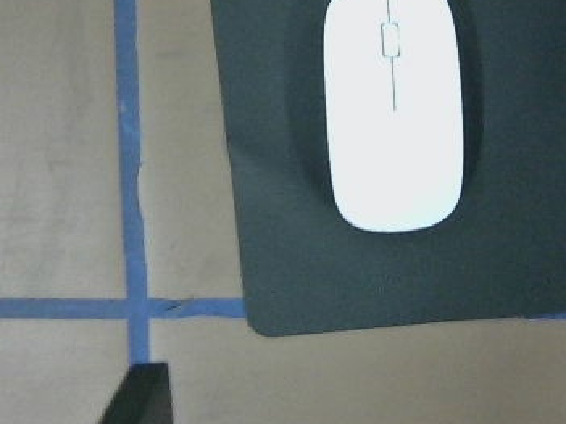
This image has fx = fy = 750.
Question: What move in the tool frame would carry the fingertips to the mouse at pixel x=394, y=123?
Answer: right: 0.011 meters, up: 0.033 meters and forward: 0.164 meters

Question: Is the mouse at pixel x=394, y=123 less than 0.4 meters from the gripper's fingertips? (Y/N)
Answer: Y

